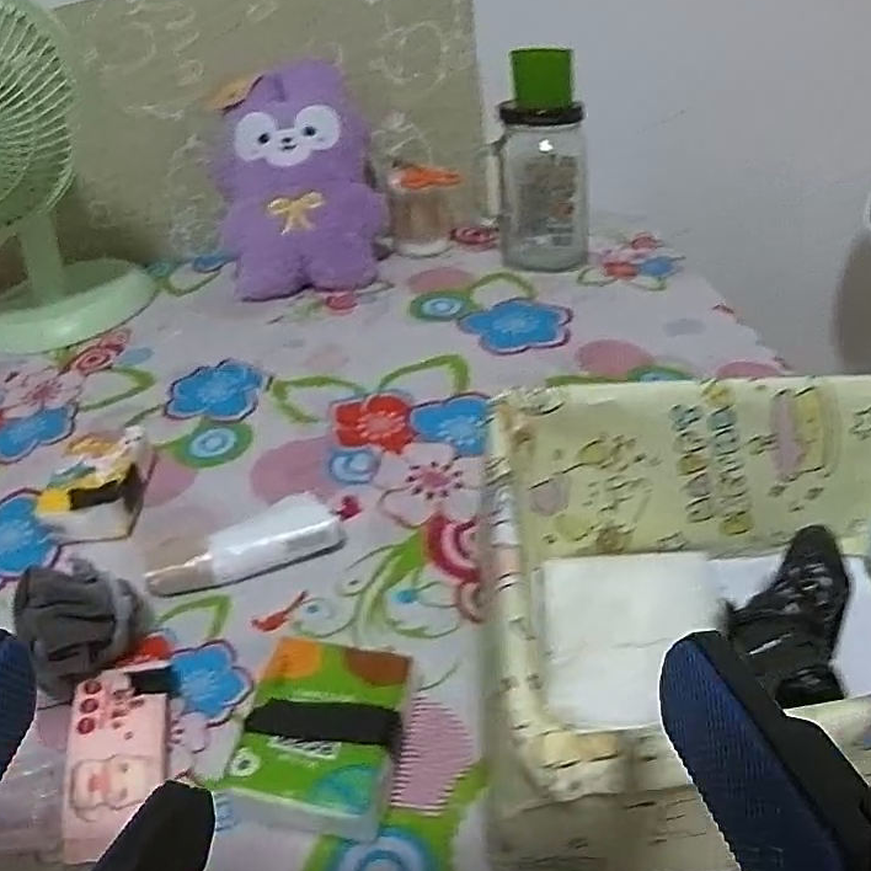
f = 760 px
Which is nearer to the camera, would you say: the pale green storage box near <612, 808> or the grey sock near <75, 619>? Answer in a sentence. Out of the pale green storage box near <612, 808> and the grey sock near <75, 619>, closest to the camera is the pale green storage box.
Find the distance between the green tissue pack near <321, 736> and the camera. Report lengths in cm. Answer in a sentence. The camera is separated from the green tissue pack near <321, 736> by 24.6 centimetres.
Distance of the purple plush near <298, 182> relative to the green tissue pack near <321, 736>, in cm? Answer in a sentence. A straight line from the green tissue pack near <321, 736> to the purple plush near <298, 182> would be 47.3 centimetres long.
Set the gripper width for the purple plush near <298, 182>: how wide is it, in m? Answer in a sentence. Edge to edge, the purple plush near <298, 182> spans 0.132 metres.
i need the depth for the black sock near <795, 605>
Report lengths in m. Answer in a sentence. From the lens, the black sock near <795, 605> is about 0.226 metres away.
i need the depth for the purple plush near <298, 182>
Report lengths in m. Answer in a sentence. The z-distance from the camera to the purple plush near <298, 182> is 0.605 metres.
